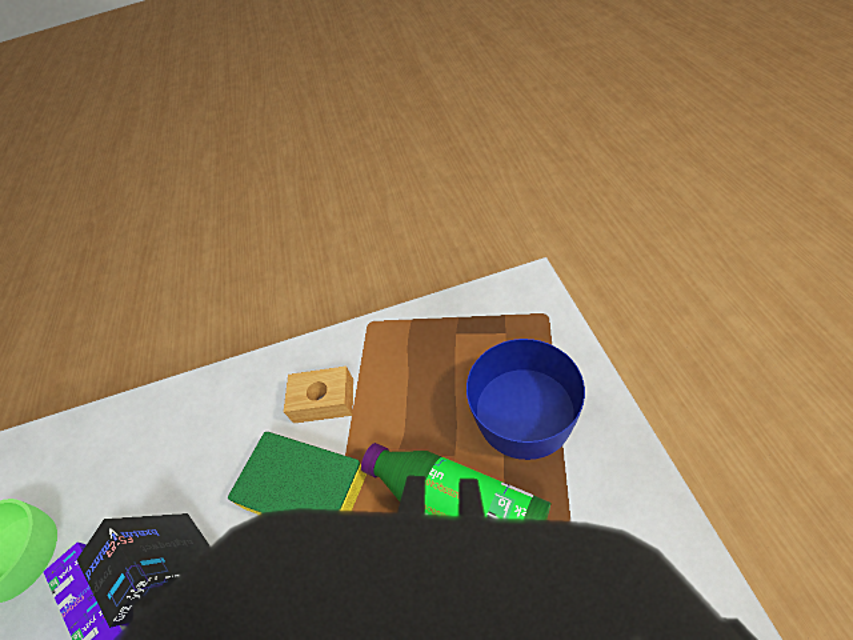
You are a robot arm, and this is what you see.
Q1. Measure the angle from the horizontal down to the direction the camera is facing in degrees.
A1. 52°.

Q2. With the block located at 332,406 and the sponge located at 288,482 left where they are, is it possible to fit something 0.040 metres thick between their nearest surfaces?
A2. No.

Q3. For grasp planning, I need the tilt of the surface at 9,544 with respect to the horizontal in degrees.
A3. 0°.

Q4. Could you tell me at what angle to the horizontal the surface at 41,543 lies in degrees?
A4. 85°.

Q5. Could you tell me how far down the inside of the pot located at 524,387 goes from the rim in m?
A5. 0.051 metres.

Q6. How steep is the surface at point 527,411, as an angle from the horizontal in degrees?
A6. 0°.

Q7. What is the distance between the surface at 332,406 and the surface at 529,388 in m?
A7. 0.210 metres.

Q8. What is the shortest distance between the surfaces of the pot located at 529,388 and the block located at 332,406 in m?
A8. 0.133 metres.

